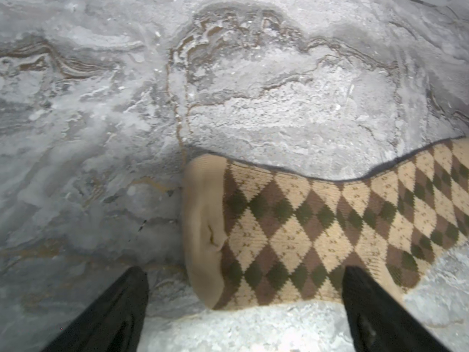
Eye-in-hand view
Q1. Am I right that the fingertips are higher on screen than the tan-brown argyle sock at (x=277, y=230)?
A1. No.

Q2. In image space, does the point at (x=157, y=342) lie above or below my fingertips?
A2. In the image, the point at (x=157, y=342) is below the fingertips.

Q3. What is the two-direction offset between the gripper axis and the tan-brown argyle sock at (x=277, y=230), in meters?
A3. You'd move 0.02 m to the right and 0.03 m down.

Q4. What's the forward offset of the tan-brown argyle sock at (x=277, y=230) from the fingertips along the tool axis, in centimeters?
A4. Something like 6 cm.

